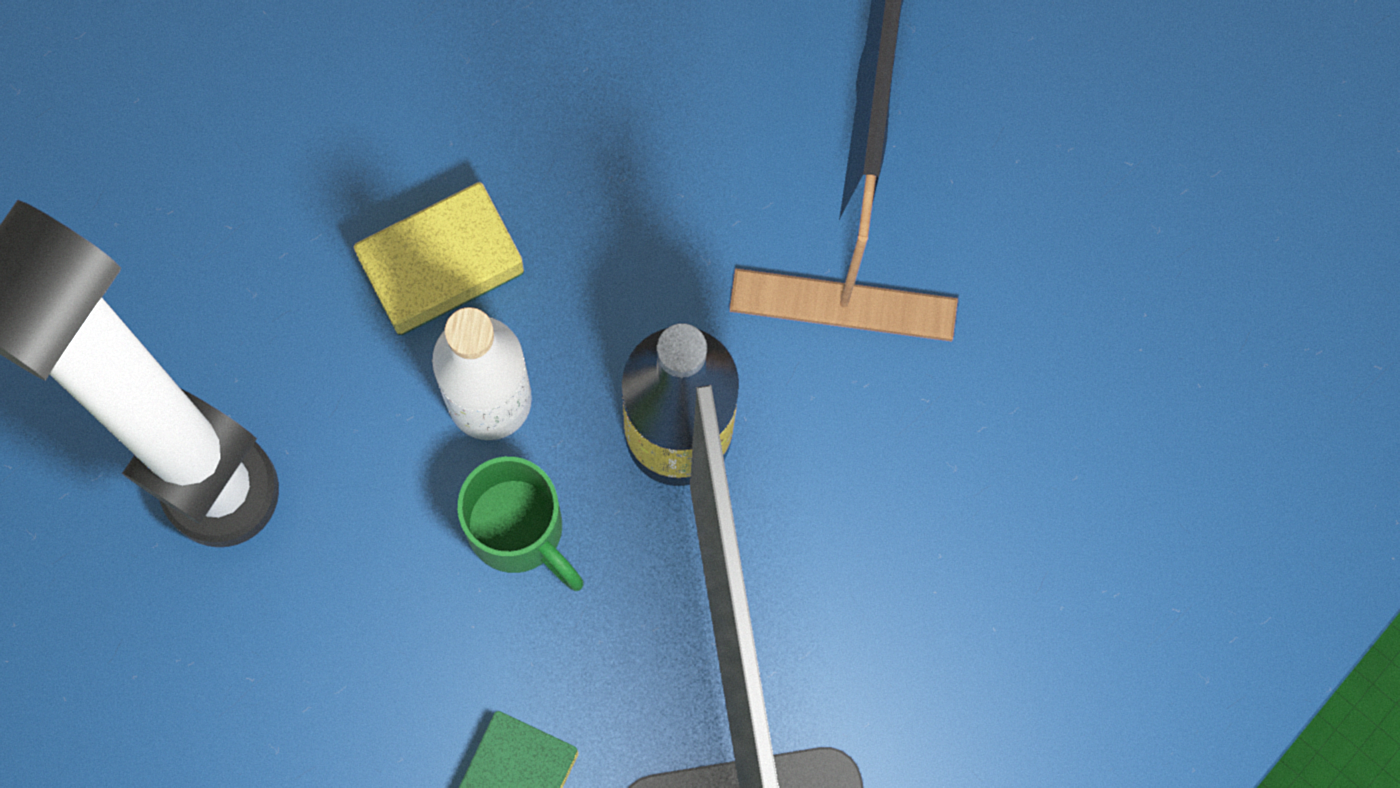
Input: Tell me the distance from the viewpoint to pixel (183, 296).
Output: Roughly 2.12 meters
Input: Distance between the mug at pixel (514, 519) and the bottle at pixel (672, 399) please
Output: Roughly 0.25 meters
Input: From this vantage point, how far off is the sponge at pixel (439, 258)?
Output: Roughly 2.09 meters
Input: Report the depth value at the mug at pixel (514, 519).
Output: Roughly 2.09 meters
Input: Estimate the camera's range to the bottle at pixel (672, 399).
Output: Roughly 1.88 meters
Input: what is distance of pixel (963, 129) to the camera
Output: Roughly 2.15 meters
